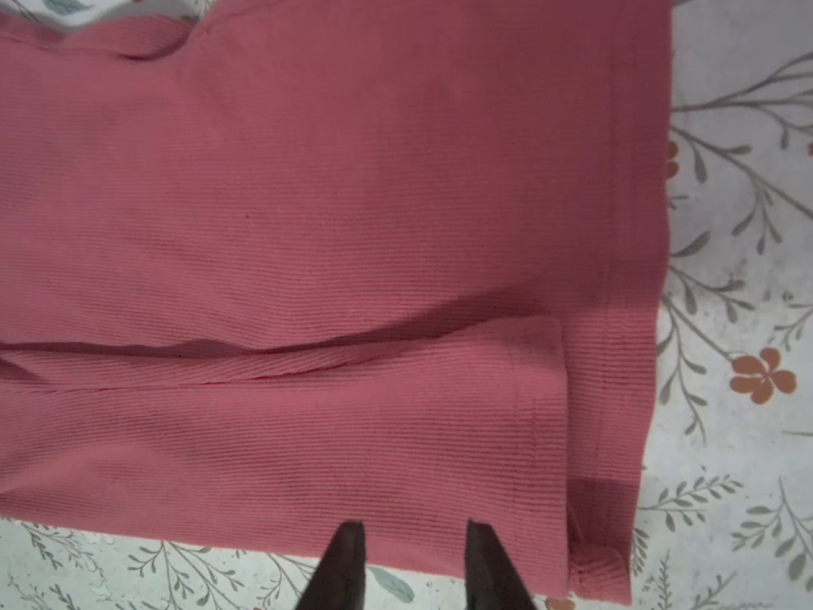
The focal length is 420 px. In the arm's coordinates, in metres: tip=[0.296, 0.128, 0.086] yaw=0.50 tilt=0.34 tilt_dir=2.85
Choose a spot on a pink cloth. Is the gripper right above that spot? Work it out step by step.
Pink cloth: pixel (247, 274)
Going straight down, the gripper lands at: (451, 421)
Offset right in the picture ≈ -0.079 m
Offset up in the picture ≈ 0.047 m
Picture right, in the arm's axes = (cos(yaw), sin(yaw)) = (cos(0.50), sin(0.50)) = (0.878, 0.479)
Picture up, in the arm's axes = (-sin(yaw), cos(yaw)) = (-0.479, 0.878)
Move = offset right × picture right + offset up × picture up = -0.079 × (0.878, 0.479) + 0.047 × (-0.479, 0.878) = (-0.092, 0.003) m
New position = tip + move = (0.296, 0.128) + (-0.092, 0.003) = (0.204, 0.131) m
Length of the move = √((-0.092)² + 0.003²) = 0.092 m
Lined up (within 0.02 m)? 0.092 ≥ 0.02, so no
